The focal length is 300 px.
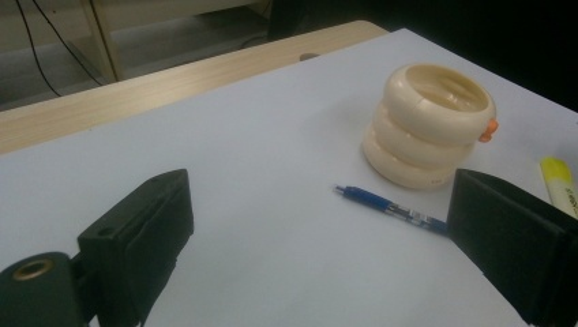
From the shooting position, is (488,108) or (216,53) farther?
(216,53)

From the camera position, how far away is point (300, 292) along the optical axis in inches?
8.88

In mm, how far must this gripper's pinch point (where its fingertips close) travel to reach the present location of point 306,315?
145

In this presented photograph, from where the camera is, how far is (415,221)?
279 mm

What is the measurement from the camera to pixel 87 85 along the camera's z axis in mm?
1342

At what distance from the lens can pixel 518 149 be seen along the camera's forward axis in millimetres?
391

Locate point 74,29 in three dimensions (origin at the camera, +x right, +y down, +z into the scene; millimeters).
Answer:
(-837, -524, 1142)

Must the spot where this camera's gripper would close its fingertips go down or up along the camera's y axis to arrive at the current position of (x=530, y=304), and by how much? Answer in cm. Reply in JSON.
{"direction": "down", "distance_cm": 2.5}

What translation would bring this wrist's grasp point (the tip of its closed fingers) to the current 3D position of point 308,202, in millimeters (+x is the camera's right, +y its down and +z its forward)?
(9, 29, 170)

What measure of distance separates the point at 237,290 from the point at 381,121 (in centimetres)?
20.1

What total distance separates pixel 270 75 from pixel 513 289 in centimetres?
39.0

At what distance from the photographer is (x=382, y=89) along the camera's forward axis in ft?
1.450

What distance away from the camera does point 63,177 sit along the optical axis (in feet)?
0.856

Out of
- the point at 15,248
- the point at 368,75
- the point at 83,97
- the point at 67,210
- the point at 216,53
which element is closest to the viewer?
the point at 15,248

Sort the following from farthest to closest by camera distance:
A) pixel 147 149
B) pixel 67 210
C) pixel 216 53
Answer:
1. pixel 216 53
2. pixel 147 149
3. pixel 67 210

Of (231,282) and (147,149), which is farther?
(147,149)

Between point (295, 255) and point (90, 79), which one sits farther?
point (90, 79)

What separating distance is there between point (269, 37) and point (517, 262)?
1.766 meters

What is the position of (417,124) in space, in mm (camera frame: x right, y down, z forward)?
(112, -34, 257)

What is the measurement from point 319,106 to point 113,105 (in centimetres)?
25.7

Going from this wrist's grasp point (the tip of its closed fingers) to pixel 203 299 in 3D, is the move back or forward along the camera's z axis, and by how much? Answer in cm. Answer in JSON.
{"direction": "forward", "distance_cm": 9.9}

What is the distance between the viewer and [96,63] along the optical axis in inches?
53.40

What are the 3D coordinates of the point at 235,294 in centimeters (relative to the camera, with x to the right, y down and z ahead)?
(-4.0, 9.7, 21.7)

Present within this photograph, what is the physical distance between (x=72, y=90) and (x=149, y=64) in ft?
1.245

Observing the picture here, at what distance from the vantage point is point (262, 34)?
192.7 centimetres

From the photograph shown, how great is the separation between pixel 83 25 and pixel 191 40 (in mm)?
657

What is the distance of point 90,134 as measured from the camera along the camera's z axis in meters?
0.298
